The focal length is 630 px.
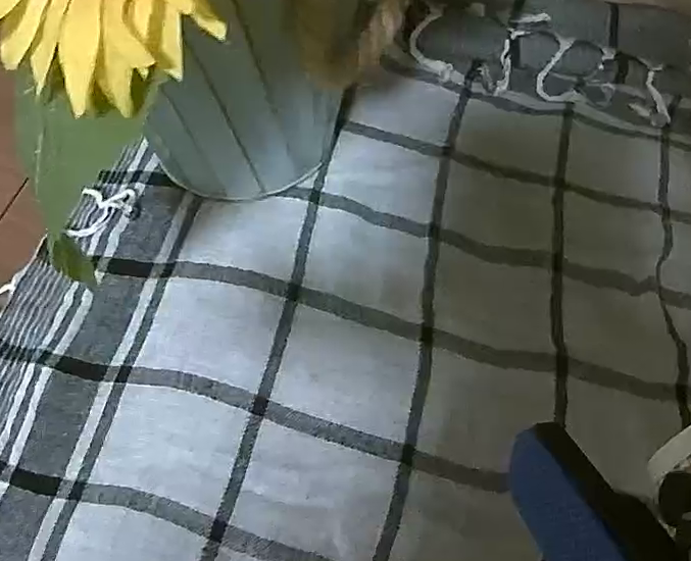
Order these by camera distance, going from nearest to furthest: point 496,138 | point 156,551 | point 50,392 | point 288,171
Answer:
point 156,551
point 50,392
point 288,171
point 496,138

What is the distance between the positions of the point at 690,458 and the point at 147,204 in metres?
0.271

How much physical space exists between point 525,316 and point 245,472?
13.4 centimetres

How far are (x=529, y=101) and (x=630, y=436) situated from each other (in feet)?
0.630

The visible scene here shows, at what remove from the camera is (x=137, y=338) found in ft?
0.844

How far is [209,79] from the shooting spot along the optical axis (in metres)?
0.214

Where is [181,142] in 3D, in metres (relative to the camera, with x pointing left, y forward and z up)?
(0.069, 0.256, 0.059)

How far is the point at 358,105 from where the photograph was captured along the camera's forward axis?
1.088ft

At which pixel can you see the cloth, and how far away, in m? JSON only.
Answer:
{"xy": [260, 374], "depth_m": 0.250}

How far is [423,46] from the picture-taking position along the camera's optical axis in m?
0.338

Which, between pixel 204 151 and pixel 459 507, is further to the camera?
pixel 204 151

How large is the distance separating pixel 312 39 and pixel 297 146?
0.072m

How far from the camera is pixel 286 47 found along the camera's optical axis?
0.212 m

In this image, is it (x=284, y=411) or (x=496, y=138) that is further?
(x=496, y=138)

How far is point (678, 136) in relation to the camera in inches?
12.63

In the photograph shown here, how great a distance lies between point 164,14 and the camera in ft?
0.367

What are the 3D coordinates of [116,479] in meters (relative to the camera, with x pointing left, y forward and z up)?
(0.087, 0.224, -0.079)

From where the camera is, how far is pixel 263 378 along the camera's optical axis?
0.817 ft
